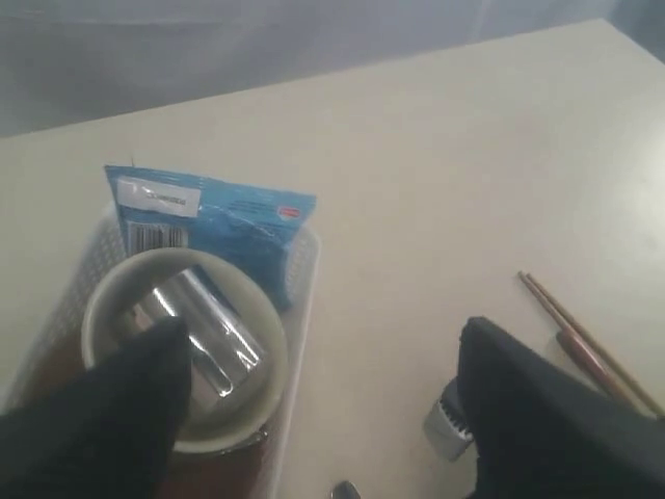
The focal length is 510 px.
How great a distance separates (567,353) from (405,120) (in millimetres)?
312

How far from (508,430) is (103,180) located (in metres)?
0.447

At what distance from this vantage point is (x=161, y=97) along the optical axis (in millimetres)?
867

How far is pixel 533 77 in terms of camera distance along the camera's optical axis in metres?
0.730

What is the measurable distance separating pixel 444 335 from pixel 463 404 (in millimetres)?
326

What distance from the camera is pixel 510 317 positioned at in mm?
456

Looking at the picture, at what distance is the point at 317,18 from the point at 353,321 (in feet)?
2.111

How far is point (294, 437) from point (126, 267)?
163 mm

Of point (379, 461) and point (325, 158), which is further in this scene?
point (325, 158)

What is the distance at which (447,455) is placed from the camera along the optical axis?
36.9 cm

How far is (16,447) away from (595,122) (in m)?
0.754

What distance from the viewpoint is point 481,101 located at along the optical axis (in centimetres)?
66.7

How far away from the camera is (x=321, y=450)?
13.93 inches

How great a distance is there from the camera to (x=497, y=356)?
3.86 inches

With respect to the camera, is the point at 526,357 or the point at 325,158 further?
the point at 325,158

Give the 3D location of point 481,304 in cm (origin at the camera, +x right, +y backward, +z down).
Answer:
(13.5, -45.9, 6.9)

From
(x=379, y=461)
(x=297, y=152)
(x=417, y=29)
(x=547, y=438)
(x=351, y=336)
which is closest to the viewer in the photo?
(x=547, y=438)

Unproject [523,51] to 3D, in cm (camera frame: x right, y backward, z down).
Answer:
(28.9, -77.4, -26.2)

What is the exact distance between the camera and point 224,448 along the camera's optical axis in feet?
0.905

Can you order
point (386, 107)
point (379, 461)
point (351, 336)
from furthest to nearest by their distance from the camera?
point (386, 107), point (351, 336), point (379, 461)

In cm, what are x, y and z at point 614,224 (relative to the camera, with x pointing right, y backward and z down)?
(30.9, -56.2, -0.3)

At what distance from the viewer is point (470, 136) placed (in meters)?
0.613
